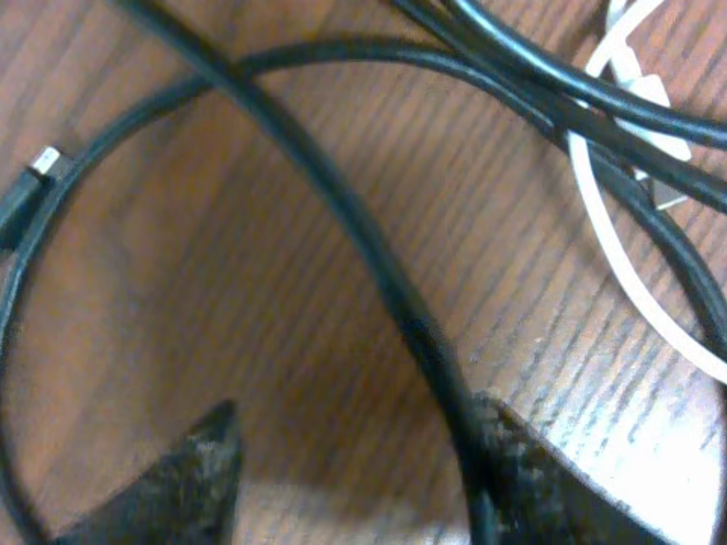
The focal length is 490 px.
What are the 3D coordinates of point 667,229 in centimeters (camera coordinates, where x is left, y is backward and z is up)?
(-6.0, -9.9, 0.9)

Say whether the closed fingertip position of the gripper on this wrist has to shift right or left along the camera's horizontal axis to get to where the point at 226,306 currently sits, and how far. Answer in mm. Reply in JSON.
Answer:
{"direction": "left", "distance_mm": 28}

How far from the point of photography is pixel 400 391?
0.107 meters

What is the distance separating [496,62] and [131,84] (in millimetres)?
85

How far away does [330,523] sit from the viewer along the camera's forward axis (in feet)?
0.356

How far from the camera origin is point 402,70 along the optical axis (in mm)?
108

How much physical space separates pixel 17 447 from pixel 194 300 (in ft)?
0.198

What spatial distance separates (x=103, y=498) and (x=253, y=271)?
6.7 centimetres

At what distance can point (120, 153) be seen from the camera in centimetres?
11.6

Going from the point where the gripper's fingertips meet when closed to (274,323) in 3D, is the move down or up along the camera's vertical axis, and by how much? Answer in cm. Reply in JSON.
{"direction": "up", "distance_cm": 2.3}

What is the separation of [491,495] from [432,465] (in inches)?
0.97

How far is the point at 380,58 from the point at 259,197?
4.1 centimetres

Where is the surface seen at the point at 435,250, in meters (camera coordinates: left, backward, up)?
(-0.015, -0.106, 0.005)

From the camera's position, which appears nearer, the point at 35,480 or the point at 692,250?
the point at 692,250

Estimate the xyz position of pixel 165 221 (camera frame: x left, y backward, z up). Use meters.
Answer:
(0.047, -0.115, 0.012)

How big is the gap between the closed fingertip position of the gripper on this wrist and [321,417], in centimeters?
1.6

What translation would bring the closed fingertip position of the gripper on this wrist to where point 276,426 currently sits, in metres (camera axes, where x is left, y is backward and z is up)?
(0.016, -0.016, 0.000)

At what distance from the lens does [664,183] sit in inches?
3.88

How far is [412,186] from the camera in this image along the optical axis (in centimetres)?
10.7

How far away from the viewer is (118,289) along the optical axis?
11.6 cm

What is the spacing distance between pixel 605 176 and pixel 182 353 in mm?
100

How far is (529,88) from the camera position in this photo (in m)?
0.100

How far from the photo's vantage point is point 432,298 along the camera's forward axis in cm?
10.6
